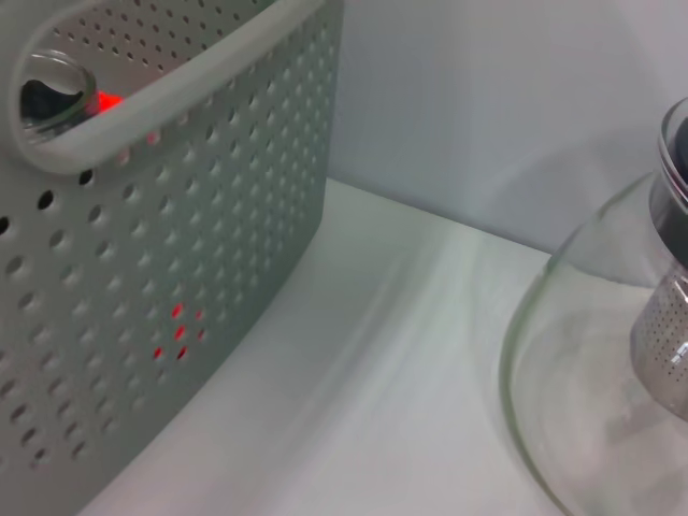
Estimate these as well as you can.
depth from camera for point (598, 122)
Give it in centimeters. Answer: 25.7 centimetres
Depth reading at point (201, 77), in centimeters? Answer: 14.5 centimetres
I wonder if point (492, 189) is further away from the camera than point (181, 358). True or false? Answer: true
Is point (124, 269) nearer to the camera than point (655, 126), or the other way round? Answer: point (124, 269)
Tell me the distance from the viewpoint to point (16, 240). Give it in centimeters. Answer: 12.6 centimetres
In the actual world, point (16, 240) is how far from point (181, 358), in centimeters? Answer: 9.0 centimetres
Distance between point (201, 77) and point (124, 269) please
Give it in centimeters. Answer: 5.0 centimetres
